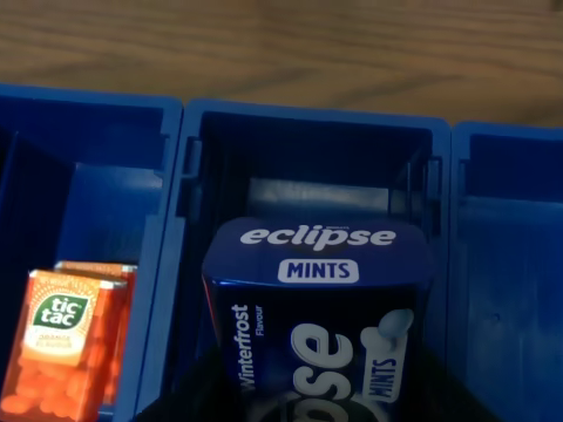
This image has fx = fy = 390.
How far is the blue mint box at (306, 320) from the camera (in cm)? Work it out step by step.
Physical size ≈ 3.2 cm
Endpoints: (215, 320), (415, 320)
Apparent size = 415 − 215 = 200 px
Depth = focal length × physical size / apparent size = 390 × 3.2 / 200 = 6.2 cm
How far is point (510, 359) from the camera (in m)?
0.201
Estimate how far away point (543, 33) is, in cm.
24.2
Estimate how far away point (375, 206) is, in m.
0.212
